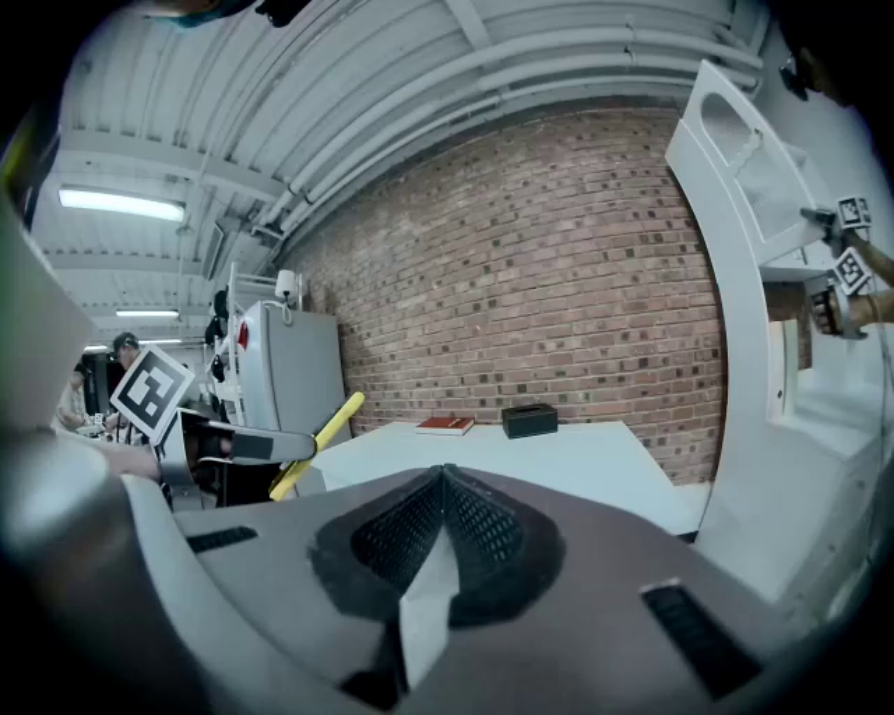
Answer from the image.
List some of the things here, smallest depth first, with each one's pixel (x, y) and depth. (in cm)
- yellow bar: [278, 489], 16.4 cm
- black box: [535, 419], 75.5 cm
- red book: [444, 426], 93.6 cm

